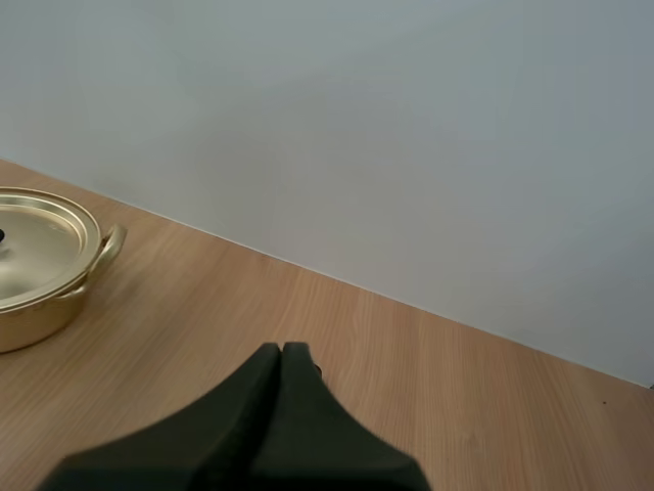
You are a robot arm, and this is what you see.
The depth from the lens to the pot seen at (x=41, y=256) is 34.0 cm.
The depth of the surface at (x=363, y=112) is 39.9 cm.
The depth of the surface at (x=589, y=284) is 45.8 cm.
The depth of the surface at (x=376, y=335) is 46.9 cm.
